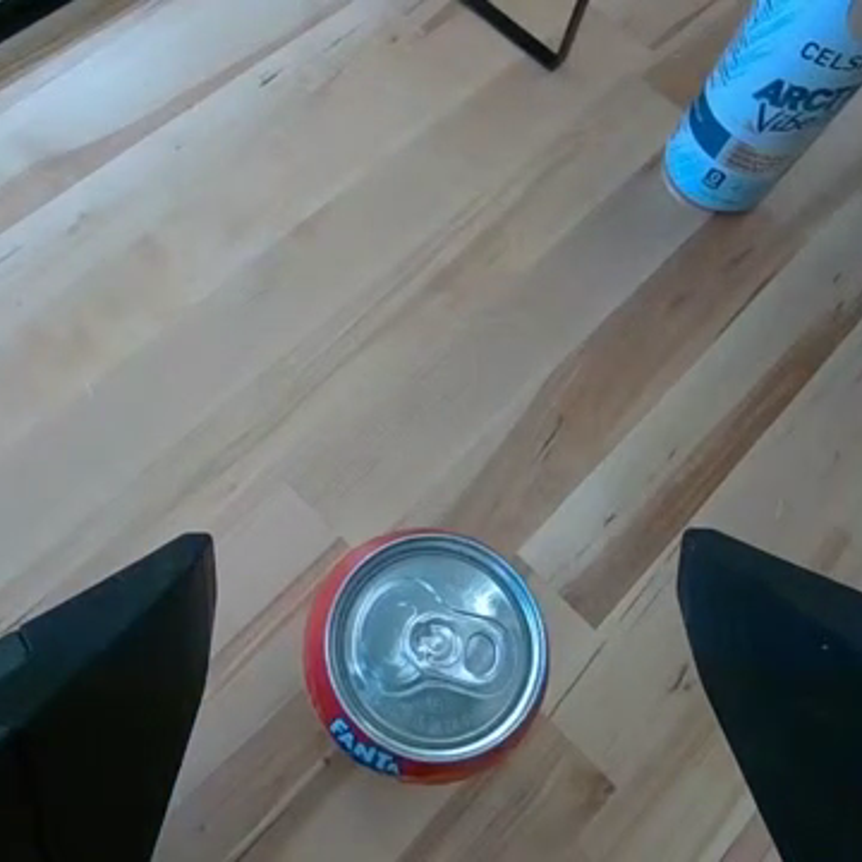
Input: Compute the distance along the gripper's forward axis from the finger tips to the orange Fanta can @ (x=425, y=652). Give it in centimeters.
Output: Around 6.2 cm forward.
